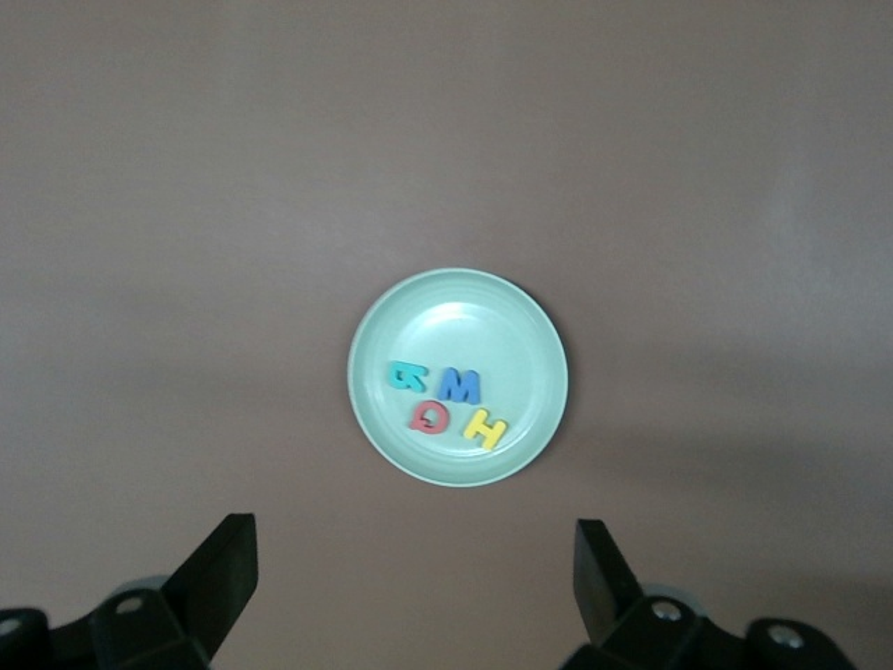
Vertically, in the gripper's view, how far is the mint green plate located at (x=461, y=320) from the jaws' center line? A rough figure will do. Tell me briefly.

Approximately 0.05 meters up.

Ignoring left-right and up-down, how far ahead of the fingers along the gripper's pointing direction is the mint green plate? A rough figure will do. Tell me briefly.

About 0.35 meters along the axis.

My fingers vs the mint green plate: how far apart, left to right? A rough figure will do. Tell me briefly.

Looks like 0.02 meters right.

